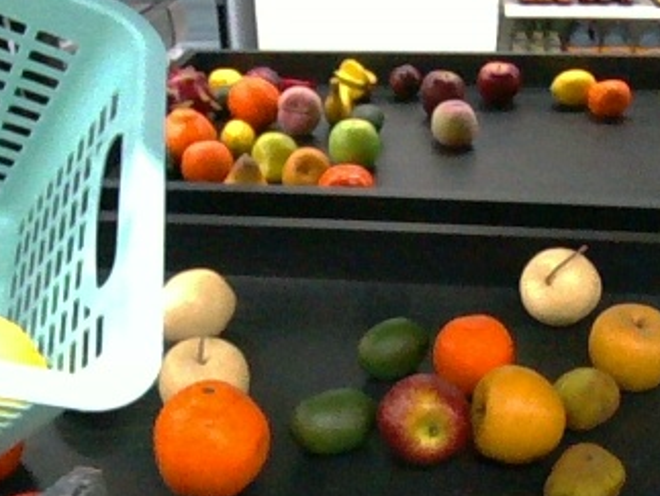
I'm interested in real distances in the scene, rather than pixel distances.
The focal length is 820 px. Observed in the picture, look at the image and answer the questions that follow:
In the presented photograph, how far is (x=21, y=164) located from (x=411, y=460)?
0.392 meters

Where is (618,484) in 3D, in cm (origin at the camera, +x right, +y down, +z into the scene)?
(23.6, 19.3, 63.9)

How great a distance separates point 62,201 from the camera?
21.86 inches

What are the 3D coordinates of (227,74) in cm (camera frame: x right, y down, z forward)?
(-21.4, -36.5, 177.7)

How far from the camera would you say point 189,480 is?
651 mm

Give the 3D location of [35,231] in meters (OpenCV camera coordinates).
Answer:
(-0.204, -0.010, 0.581)

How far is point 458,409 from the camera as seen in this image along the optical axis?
70.1 centimetres

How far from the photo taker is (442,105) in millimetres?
1425

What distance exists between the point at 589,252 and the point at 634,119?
0.660 metres

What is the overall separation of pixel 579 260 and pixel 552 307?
63 millimetres

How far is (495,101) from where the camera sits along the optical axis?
5.293 ft

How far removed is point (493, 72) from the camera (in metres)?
1.593

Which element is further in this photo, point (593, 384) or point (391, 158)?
point (391, 158)

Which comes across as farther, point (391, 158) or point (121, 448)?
point (391, 158)

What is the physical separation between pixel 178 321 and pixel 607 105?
0.985 metres

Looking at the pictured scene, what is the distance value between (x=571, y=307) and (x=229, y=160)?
0.646 metres

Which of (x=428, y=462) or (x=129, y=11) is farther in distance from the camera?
(x=428, y=462)

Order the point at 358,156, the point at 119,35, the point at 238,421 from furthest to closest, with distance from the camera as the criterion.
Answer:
the point at 358,156, the point at 238,421, the point at 119,35

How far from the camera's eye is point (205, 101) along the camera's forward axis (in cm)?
165.2

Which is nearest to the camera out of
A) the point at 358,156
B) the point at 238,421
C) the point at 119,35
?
the point at 119,35

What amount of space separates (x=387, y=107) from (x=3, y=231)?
1101 millimetres

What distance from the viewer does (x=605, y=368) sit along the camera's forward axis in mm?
785

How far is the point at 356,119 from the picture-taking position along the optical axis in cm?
154.2
